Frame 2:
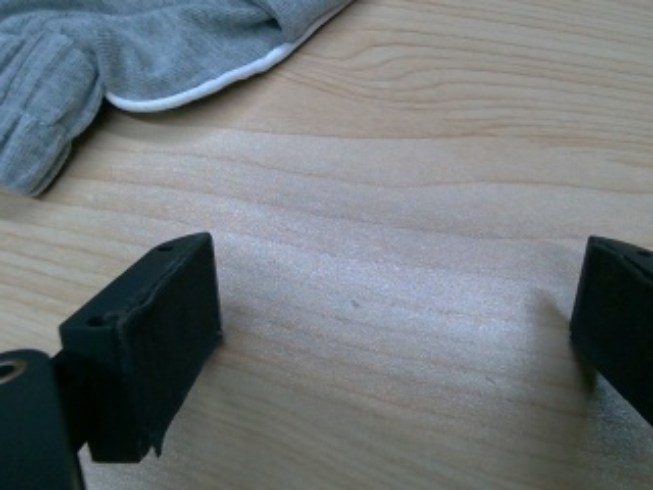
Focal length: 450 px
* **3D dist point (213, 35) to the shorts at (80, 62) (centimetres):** 3.6
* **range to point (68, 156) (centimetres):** 12.8
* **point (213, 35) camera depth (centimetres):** 13.1
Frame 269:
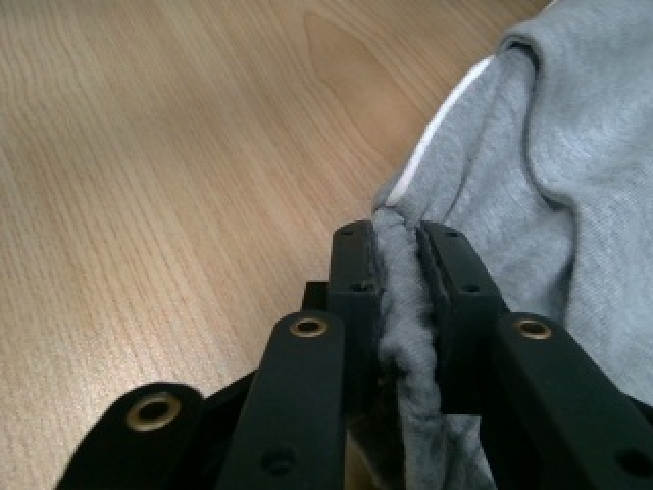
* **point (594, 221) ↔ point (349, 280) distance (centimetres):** 7.1
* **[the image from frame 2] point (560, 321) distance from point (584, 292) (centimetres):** 1.8
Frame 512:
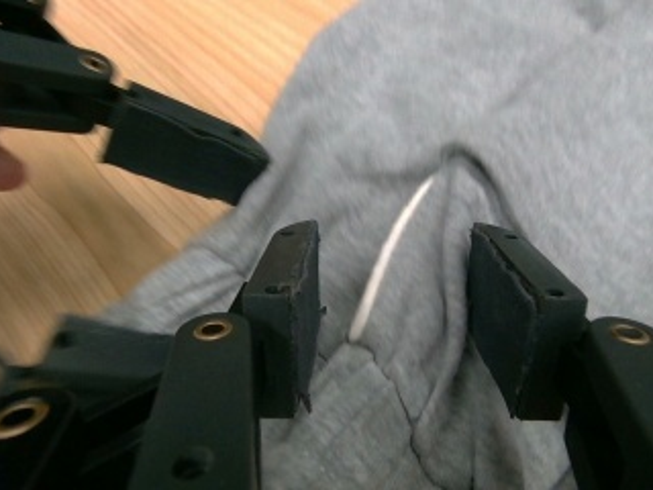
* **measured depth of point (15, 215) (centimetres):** 17.2
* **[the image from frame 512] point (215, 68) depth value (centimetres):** 19.4
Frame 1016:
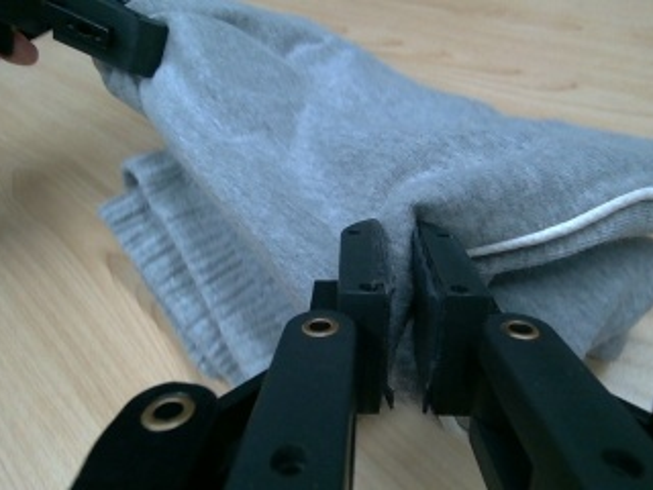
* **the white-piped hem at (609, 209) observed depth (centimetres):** 9.5
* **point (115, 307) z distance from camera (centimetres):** 21.0
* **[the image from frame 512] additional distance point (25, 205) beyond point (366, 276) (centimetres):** 4.8
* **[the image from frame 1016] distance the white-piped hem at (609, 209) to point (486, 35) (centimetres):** 23.0
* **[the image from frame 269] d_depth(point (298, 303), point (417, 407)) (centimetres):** 3.3
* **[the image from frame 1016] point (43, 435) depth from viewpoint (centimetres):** 17.8
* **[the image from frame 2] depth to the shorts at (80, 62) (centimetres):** 11.9
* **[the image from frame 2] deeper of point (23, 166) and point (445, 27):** point (445, 27)
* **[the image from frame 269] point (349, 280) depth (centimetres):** 7.9
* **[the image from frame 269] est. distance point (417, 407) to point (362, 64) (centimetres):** 11.9
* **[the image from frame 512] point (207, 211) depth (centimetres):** 16.4
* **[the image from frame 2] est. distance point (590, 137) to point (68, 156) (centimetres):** 14.7
